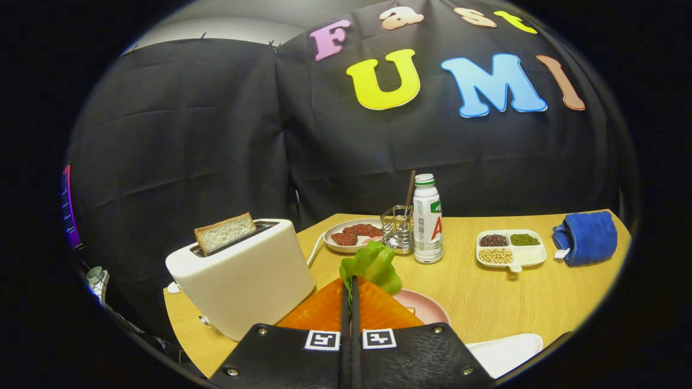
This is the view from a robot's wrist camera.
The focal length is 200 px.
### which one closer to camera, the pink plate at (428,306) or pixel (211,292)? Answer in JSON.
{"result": "pixel (211,292)"}

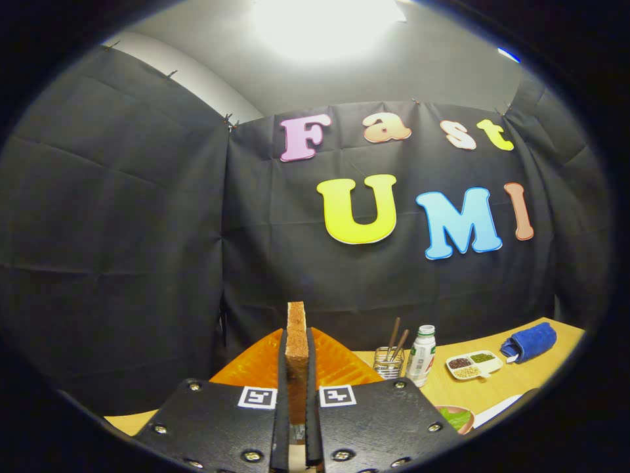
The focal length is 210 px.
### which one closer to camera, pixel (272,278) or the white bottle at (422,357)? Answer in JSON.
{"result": "white bottle at (422,357)"}

